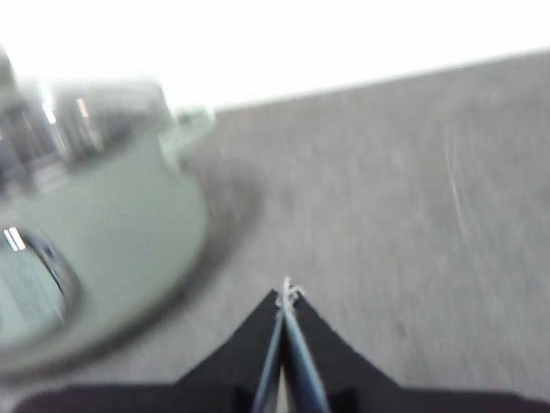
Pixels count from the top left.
As for the spot at (505, 264) and the spot at (82, 239), the farther away is the spot at (505, 264).
The segment joining the spot at (165, 391) and the pot near (71, 245) has a length of 24.7 cm.
The direct distance between the spot at (411, 385) and the spot at (402, 368) works out to 1.2 cm.
The segment joining the spot at (82, 239) and the spot at (99, 300) has a length of 4.4 cm.
From the lens, the pot near (71, 245) is about 27.9 cm away.
From the viewpoint of this photo, the spot at (402, 368) is 27.1 cm away.
In camera coordinates, the spot at (247, 20) has a depth of 70.1 cm.
Comparing the spot at (165, 391) and the spot at (99, 300), the more distant object is the spot at (99, 300).
